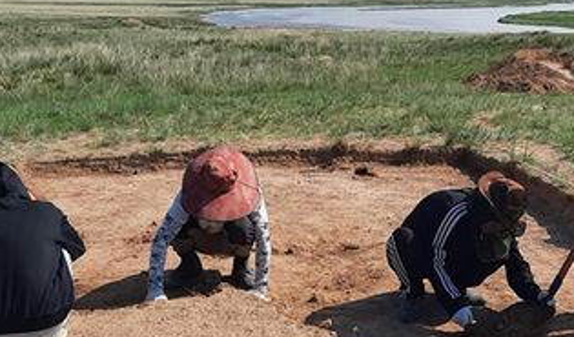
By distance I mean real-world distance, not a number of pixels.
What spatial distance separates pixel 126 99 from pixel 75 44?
1392cm

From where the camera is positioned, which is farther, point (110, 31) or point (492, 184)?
point (110, 31)

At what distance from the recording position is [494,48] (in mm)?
28301

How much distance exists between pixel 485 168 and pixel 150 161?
3841 mm

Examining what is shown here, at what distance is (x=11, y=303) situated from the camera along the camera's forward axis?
4478 mm

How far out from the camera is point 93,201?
8.52m

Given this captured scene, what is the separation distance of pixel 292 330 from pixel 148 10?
233 ft

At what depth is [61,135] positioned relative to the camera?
11.1 metres

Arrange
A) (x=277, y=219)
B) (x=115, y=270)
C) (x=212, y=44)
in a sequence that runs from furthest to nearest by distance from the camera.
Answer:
1. (x=212, y=44)
2. (x=277, y=219)
3. (x=115, y=270)

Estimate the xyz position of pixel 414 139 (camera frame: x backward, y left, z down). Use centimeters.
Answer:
(-1043, -160, -36)

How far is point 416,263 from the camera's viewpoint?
5.15m

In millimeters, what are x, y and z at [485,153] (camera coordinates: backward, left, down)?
(-9433, -2257, -166)

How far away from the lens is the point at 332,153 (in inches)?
400

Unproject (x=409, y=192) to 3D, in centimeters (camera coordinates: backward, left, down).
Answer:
(-871, -128, 25)

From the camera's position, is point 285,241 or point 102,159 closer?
point 285,241

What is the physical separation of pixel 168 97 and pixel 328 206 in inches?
291

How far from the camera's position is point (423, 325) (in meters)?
5.32

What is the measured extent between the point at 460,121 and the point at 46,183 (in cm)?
546

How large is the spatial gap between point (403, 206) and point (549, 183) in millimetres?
1439

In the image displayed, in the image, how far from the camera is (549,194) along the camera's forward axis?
7.99 m

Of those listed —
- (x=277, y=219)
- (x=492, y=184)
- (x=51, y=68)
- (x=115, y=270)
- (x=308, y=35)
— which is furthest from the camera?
(x=308, y=35)

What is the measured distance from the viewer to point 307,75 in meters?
19.0

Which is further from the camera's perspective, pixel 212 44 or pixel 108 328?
pixel 212 44
